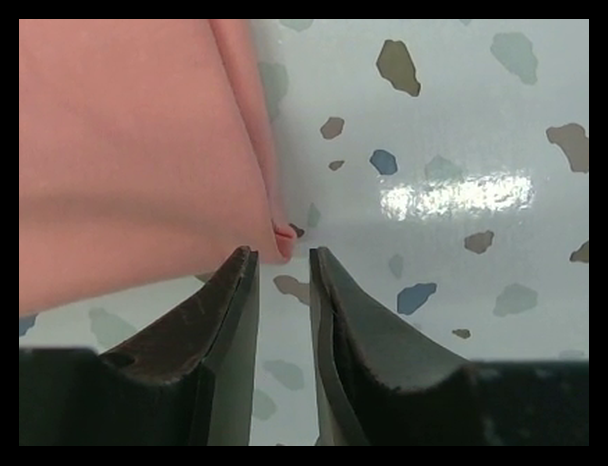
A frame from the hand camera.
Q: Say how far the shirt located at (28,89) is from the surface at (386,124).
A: ~11.6 centimetres.
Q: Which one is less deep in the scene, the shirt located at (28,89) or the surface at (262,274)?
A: The shirt located at (28,89).
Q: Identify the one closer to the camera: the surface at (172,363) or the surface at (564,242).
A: The surface at (172,363).
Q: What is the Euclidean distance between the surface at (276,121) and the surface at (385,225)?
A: ~5.1 centimetres.
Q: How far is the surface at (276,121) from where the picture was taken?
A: ~18.0 centimetres.
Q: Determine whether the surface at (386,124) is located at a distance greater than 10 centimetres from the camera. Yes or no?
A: Yes.
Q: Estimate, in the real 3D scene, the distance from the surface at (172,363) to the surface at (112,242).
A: ~11.4 centimetres.
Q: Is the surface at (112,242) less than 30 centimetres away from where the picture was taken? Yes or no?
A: Yes.
